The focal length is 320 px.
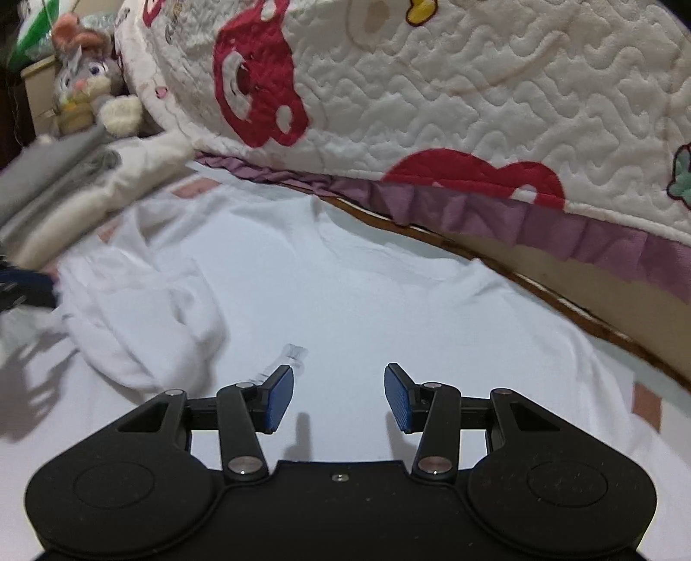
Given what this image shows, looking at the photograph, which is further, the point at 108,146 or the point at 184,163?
the point at 184,163

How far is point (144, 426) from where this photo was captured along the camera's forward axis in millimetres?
70

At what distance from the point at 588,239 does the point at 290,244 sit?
28.3 centimetres

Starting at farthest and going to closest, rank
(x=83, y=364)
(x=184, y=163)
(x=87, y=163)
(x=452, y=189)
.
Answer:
(x=184, y=163) > (x=87, y=163) > (x=452, y=189) > (x=83, y=364)

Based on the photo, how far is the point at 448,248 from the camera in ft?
1.056

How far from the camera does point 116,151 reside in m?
0.374

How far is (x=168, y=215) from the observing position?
0.376 meters

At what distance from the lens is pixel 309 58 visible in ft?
0.954

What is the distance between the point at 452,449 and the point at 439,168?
11.21 inches

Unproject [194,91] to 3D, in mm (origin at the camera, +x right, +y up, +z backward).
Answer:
(-271, 382, -461)

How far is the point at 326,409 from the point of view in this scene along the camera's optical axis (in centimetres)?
19.0

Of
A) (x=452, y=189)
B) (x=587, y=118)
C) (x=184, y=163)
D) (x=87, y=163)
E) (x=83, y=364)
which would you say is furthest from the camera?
(x=184, y=163)

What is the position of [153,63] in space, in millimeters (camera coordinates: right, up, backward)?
(-436, 545, -501)

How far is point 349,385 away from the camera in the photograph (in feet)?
0.667

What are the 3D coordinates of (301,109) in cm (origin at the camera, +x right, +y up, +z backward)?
(-4.8, 22.8, -34.2)

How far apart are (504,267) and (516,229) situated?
1.98 inches

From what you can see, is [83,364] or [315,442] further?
[83,364]

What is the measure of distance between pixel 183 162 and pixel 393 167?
0.348 meters

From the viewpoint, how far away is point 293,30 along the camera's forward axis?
27.5cm

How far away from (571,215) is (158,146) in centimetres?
55.8

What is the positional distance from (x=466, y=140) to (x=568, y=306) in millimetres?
190

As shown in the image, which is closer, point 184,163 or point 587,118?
point 587,118

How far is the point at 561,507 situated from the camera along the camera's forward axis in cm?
3.7
